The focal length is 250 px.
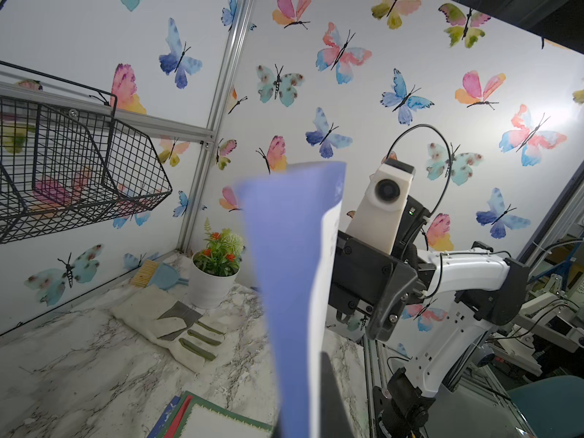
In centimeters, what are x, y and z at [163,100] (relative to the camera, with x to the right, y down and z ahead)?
(-29.9, -26.1, 60.4)

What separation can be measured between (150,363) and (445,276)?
1.870ft

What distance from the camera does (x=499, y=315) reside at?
0.395m

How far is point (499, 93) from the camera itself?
2.064 ft

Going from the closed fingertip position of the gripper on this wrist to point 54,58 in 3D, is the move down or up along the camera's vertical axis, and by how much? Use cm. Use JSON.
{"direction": "up", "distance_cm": 27.3}

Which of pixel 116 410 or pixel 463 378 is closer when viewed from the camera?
pixel 116 410

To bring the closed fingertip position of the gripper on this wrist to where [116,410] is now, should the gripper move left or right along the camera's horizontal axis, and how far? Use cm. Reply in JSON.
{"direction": "left", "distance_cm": 29.7}

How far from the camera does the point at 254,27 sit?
732 mm

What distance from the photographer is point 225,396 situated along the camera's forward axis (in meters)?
0.506

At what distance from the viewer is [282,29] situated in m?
0.716

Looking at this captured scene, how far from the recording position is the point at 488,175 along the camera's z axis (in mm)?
675

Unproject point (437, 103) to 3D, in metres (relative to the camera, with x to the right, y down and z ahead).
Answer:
(0.410, -0.303, 0.668)

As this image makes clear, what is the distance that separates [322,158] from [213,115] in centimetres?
36.5

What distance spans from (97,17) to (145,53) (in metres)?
0.100

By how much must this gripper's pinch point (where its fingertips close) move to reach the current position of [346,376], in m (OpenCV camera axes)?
(0.148, 0.360, 0.577)

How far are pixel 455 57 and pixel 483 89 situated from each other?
0.112 meters

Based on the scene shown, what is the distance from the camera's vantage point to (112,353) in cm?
50.4

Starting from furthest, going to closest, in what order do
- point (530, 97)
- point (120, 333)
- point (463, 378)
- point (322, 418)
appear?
point (463, 378)
point (530, 97)
point (120, 333)
point (322, 418)

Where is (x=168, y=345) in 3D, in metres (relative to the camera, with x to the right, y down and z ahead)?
(-0.268, 0.261, 0.551)

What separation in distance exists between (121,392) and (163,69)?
61.0cm

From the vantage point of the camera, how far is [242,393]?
20.65 inches

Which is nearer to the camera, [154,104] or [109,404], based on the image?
[109,404]

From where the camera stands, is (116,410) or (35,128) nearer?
(35,128)

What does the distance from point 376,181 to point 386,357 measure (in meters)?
0.809

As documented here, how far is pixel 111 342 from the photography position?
0.520 metres

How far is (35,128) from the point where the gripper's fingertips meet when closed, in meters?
0.505

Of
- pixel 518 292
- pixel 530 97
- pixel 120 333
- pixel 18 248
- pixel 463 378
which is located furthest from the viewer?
pixel 463 378
